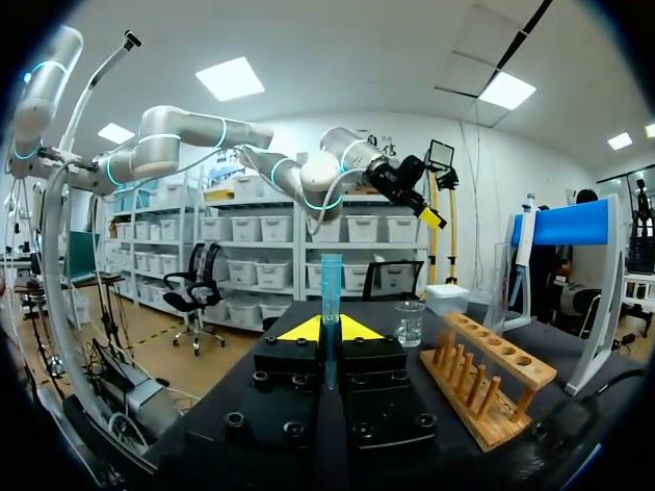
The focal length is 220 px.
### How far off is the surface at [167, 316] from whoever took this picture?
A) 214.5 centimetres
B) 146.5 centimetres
A)

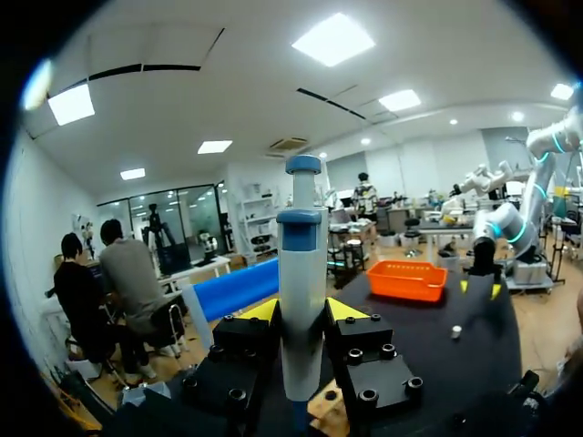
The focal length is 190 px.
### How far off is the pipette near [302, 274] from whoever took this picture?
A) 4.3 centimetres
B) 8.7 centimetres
B)

